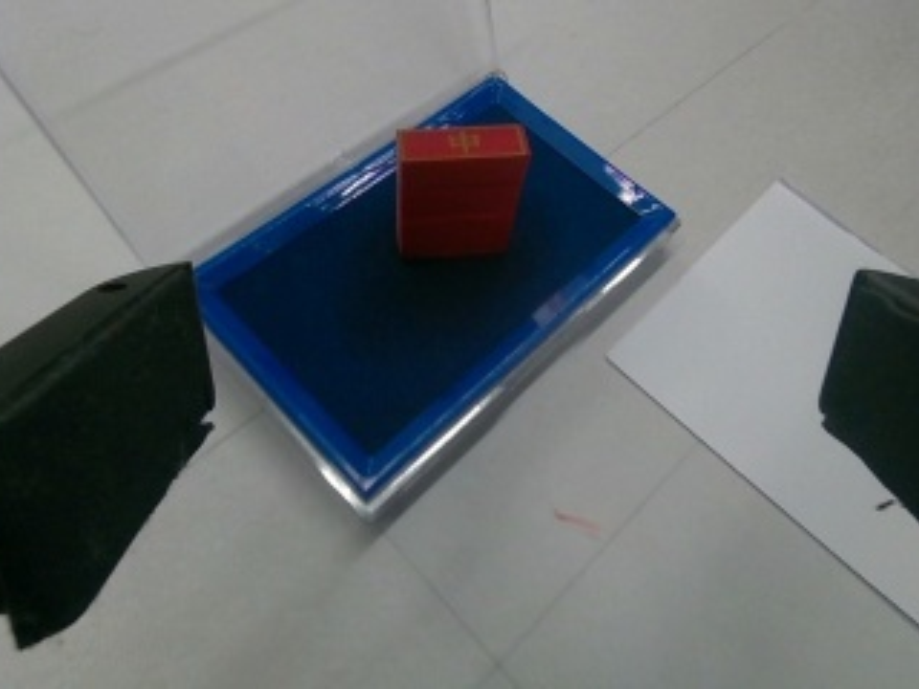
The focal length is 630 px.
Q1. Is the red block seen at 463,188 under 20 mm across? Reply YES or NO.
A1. NO

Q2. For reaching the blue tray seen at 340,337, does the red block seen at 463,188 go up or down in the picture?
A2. Down

